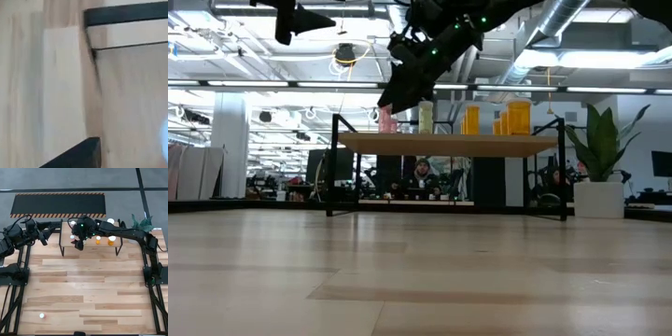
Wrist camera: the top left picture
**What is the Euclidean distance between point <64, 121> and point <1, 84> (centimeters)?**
8.9 centimeters

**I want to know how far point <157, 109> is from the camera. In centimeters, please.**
16.3 centimeters

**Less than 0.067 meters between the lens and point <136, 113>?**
no

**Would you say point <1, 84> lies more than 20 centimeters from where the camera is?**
yes

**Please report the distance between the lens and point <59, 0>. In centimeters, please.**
41.8 centimeters

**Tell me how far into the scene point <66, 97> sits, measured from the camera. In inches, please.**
13.6 inches

